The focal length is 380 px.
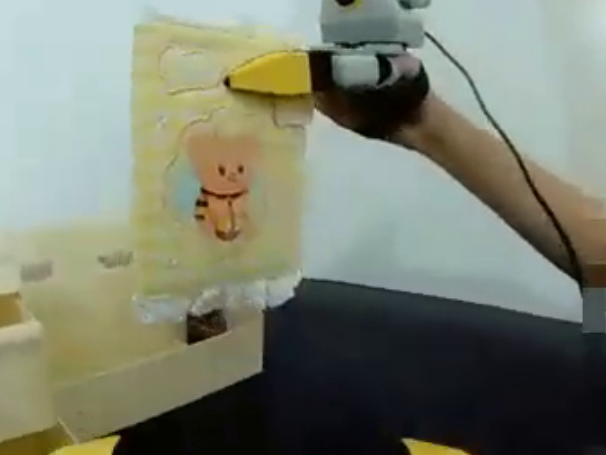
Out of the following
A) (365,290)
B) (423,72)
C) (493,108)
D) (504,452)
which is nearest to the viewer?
(504,452)

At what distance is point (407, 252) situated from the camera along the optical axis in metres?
0.68

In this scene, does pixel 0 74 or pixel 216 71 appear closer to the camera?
pixel 216 71

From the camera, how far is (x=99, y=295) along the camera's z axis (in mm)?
321

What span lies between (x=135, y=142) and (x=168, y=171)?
25mm

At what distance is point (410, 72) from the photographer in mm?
261

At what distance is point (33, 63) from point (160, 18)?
320 millimetres

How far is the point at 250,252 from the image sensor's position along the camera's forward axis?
24.8 cm

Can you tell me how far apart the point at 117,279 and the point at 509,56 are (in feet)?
2.16

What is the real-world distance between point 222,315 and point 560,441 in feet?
1.05

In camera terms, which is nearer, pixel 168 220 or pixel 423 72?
pixel 168 220

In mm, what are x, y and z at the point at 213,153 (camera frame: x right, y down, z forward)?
(-50, -43, 211)

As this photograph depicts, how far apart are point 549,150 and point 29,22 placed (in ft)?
2.48

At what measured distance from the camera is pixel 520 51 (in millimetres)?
509

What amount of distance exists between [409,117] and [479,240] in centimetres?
37.3

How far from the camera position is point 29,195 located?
1.185ft

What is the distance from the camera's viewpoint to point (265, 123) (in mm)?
228

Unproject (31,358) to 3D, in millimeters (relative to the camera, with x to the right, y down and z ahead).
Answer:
(-122, 57, 133)

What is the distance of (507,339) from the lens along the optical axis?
43.9cm

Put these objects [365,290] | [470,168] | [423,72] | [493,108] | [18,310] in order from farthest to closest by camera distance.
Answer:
[365,290]
[493,108]
[470,168]
[423,72]
[18,310]

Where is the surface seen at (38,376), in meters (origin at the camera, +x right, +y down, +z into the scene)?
(-0.122, 0.067, 0.136)

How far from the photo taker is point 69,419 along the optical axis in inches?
7.82

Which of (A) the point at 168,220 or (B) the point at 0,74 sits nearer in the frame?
(A) the point at 168,220
